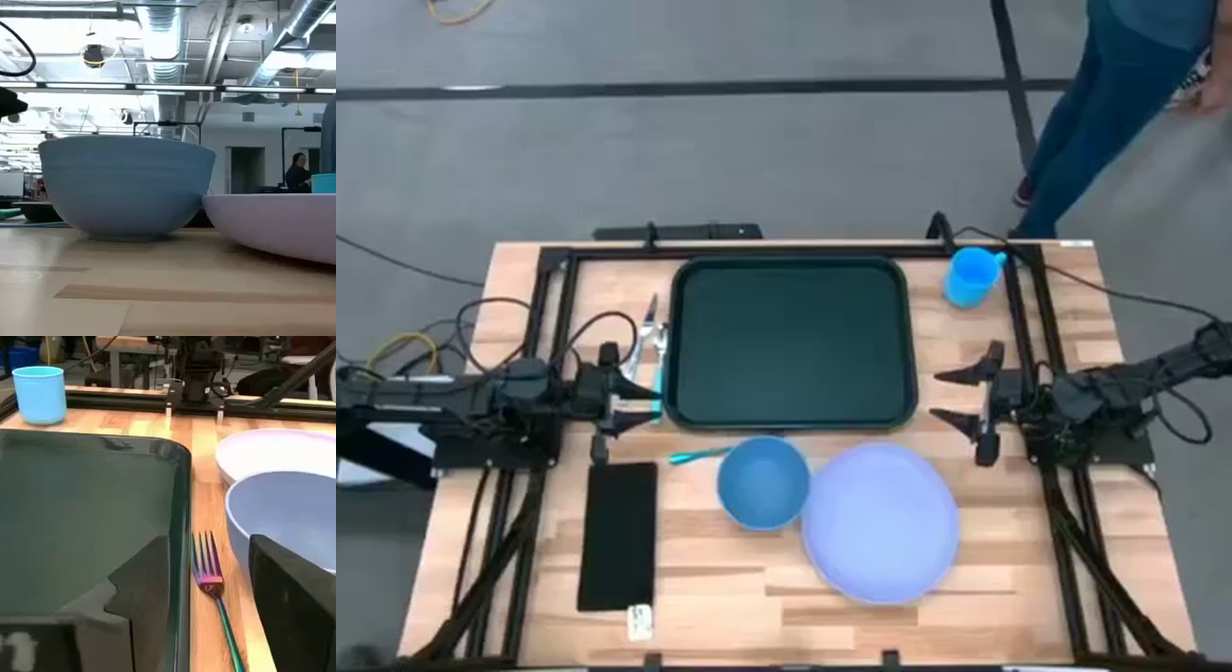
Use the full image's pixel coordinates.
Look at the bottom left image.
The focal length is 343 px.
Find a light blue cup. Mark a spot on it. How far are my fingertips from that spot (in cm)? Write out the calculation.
Where the fingertips would meet: pixel (214, 550), depth ≈ 11.0 cm
Light blue cup: pixel (39, 393), depth ≈ 59.5 cm
Ahead = object depth − fingertip depth = 59.5 − 11.0 = 48.5 cm
Right of the fingertips ≈ -26.0 cm
Down from the fingertips ≈ -18.9 cm
Straight-line distance = √(ahead² + right² + down²) = √(48.5² + (-26.0)² + (-18.9)²) = 58.2 cm
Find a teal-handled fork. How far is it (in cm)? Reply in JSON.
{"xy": [210, 578], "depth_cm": 29.6}
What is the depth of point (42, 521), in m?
0.37
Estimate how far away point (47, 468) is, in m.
0.48
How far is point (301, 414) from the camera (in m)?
0.74
